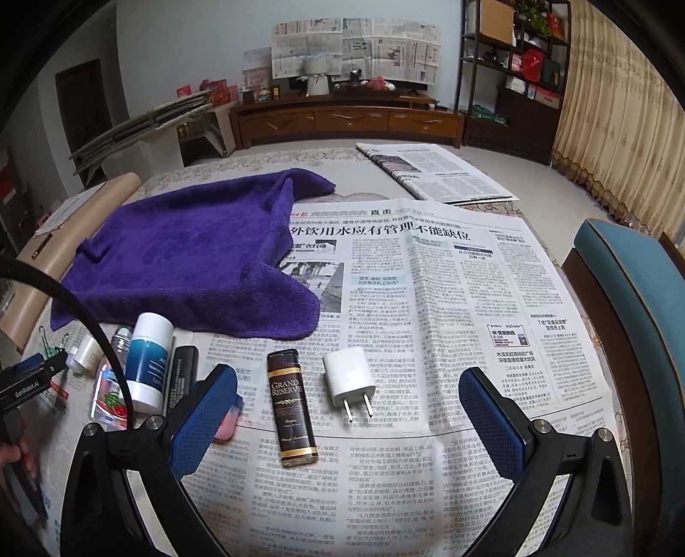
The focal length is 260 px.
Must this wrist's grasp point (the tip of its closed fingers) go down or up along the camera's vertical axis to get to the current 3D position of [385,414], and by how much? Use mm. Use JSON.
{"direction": "down", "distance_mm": 42}

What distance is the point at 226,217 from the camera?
12.02 inches

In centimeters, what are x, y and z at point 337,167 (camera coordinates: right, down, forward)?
(-1.8, -21.1, 41.1)

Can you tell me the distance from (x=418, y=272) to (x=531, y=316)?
11.9 centimetres

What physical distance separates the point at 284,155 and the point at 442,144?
5.988 ft

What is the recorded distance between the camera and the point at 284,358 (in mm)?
173

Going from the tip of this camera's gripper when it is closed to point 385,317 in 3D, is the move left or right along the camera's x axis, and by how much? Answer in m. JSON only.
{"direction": "right", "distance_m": 0.029}

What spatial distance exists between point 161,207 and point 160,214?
0.038 feet

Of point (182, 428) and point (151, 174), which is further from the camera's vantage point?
point (151, 174)

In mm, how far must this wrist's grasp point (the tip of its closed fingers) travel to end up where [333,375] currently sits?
26

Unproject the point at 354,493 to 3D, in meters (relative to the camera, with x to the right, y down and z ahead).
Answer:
(0.004, 0.118, 0.122)

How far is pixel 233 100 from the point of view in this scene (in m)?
1.669

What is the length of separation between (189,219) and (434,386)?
1.175 feet

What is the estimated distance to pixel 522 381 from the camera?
15.9cm

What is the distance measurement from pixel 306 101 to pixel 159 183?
1609 millimetres

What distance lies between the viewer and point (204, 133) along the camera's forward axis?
158.8 centimetres

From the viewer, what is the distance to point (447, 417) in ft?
0.488

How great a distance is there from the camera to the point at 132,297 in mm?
179

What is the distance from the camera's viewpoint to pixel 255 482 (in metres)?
0.125

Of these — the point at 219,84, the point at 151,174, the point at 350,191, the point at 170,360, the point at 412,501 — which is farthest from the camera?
the point at 219,84

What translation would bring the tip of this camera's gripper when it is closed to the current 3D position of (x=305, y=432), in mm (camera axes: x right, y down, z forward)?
(-26, 47, 11)

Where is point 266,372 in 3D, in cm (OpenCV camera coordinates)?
(-5.8, 5.7, 17.7)

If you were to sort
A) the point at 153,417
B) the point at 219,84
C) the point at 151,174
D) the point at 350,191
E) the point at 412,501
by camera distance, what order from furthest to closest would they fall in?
1. the point at 219,84
2. the point at 151,174
3. the point at 350,191
4. the point at 412,501
5. the point at 153,417

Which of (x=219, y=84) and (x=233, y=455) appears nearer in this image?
(x=233, y=455)

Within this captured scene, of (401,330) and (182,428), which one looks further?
(401,330)

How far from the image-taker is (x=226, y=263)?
0.812ft

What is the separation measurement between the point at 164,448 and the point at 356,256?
22.6 centimetres
